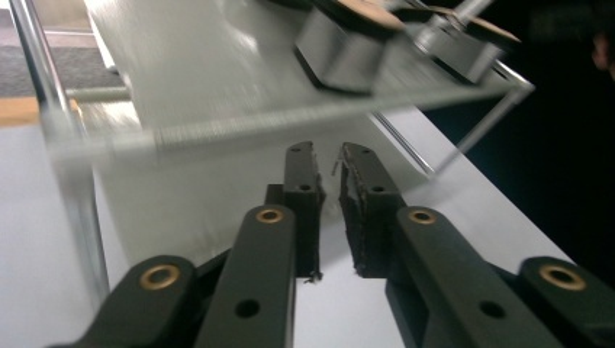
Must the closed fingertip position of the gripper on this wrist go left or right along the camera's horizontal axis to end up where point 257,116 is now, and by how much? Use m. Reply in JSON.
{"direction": "left", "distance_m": 0.031}

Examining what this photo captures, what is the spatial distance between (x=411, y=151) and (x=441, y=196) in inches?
3.64

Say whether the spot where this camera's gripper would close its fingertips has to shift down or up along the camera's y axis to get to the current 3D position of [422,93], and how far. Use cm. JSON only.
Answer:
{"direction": "up", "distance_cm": 6.0}

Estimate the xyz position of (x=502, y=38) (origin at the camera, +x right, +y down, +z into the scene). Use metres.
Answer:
(0.174, -0.122, 0.279)

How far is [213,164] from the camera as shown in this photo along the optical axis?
36.6 centimetres

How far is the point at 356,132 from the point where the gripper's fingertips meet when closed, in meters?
0.421

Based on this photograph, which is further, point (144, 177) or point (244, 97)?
point (144, 177)

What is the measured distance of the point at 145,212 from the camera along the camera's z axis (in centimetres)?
29.9

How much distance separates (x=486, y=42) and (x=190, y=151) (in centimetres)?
32.2

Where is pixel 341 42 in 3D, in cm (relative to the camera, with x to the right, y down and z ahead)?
(2.0, -7.9, 19.0)

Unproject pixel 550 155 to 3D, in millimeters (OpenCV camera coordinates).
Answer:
(550, -42, 708)

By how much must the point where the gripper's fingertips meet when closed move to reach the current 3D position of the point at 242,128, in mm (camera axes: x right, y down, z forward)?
(-36, -18, 46)

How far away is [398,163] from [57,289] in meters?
0.444

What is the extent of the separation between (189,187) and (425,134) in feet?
1.499

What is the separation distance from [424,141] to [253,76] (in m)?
0.467

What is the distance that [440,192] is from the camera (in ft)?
1.654

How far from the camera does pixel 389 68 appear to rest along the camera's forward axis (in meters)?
0.264

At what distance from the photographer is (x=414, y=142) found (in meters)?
0.570

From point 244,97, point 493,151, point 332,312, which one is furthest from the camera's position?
point 493,151

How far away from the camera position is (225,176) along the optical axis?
1.188 feet

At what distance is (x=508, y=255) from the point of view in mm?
468

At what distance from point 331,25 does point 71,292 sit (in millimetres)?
271

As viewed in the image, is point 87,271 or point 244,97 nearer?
point 244,97

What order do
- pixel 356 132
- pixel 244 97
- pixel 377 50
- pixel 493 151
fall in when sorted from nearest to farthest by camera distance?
pixel 244 97
pixel 377 50
pixel 356 132
pixel 493 151

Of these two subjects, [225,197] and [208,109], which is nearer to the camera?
[208,109]

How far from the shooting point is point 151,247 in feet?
0.921

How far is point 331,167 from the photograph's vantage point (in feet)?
1.449
